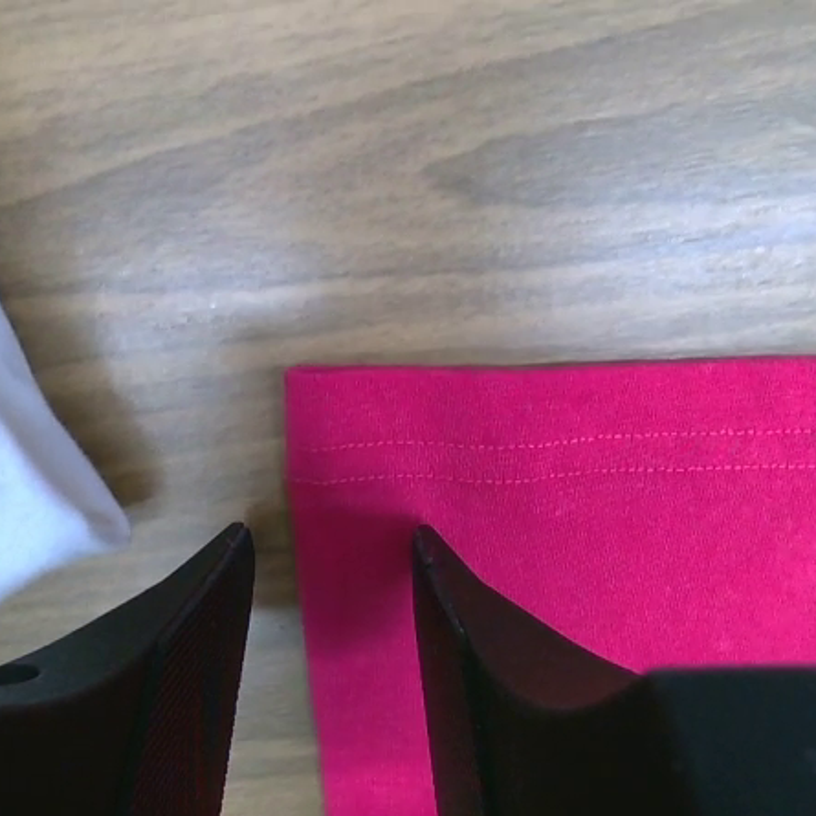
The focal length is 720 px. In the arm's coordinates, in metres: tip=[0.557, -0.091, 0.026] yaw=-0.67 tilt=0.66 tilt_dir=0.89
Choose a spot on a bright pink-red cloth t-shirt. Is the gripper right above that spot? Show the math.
Bright pink-red cloth t-shirt: pixel (697, 512)
Where the gripper would land: (328, 536)
Gap right in the image ≈ 0.077 m
Gap up in the image ≈ 0.004 m
Image right, in the arm's axes = (cos(yaw), sin(yaw)) = (cos(-0.67), sin(-0.67)) = (0.784, -0.621)
Image up, in the arm's axes = (-sin(yaw), cos(yaw)) = (0.621, 0.784)
Move = gap right × image right + gap up × image up = 0.077 × (0.784, -0.621) + 0.004 × (0.621, 0.784) = (0.063, -0.045) m
Target = tip + move = (0.557, -0.091) + (0.063, -0.045) = (0.620, -0.136) m
Distance to move = √(0.063² + (-0.045)²) = 0.077 m
Lined up (within 0.02 m)? 0.077 ≥ 0.02, so no
